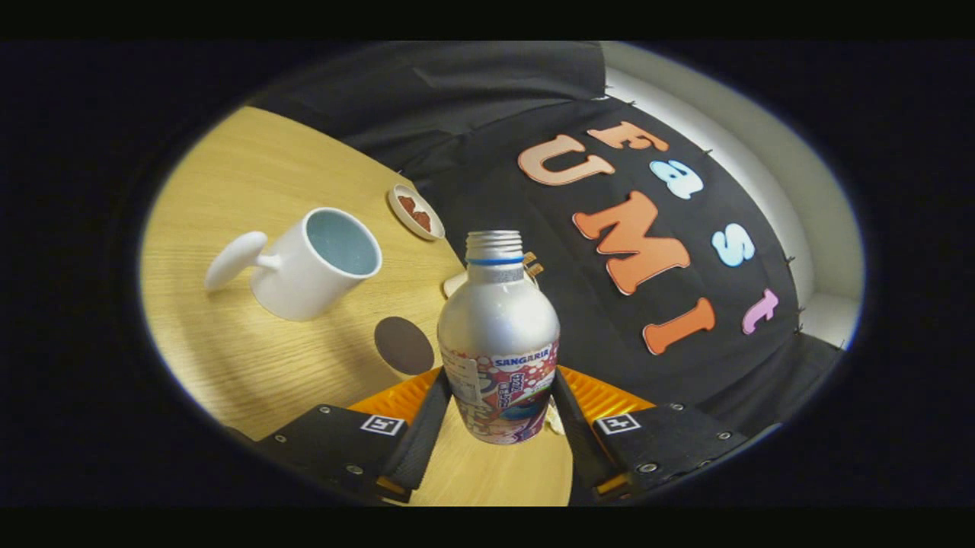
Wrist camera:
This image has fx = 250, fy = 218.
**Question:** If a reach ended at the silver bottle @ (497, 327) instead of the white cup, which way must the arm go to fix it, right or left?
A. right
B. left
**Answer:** B.

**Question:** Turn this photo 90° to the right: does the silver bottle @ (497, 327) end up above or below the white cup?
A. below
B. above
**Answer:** A.

